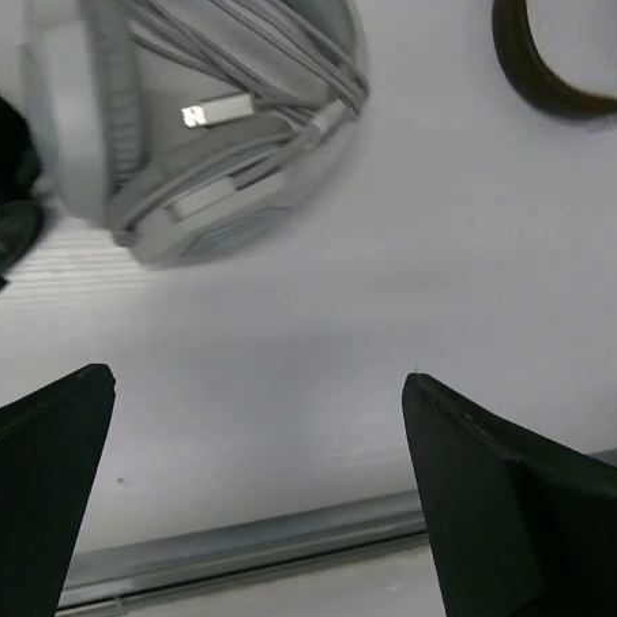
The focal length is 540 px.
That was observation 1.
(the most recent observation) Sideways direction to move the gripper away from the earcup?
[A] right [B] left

[A]

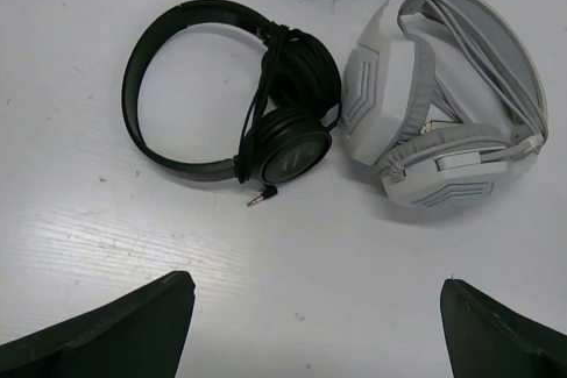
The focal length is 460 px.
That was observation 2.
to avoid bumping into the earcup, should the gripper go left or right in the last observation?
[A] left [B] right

[A]

